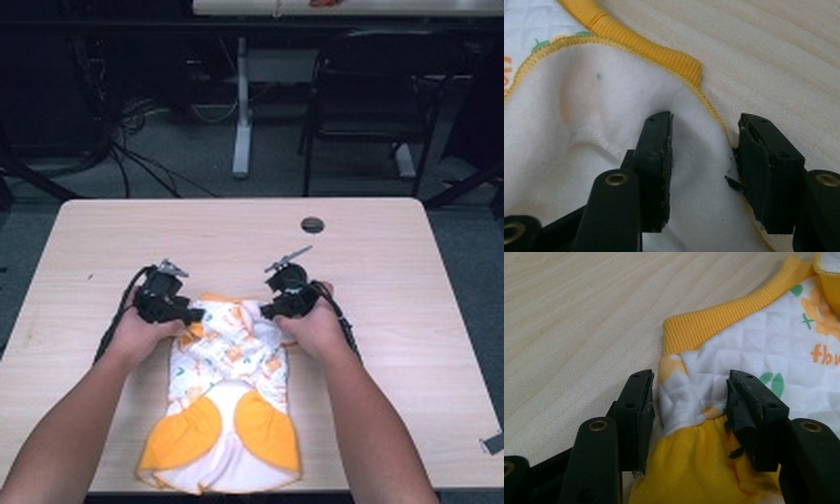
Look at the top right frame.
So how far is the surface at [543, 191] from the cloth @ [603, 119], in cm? 3.2 centimetres.
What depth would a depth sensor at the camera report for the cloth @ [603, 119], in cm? 9.8 centimetres.
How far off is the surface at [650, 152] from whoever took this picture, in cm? 7.2 centimetres.
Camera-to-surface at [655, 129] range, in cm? 8.4 centimetres.
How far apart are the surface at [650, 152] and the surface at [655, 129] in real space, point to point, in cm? 1.3 centimetres.
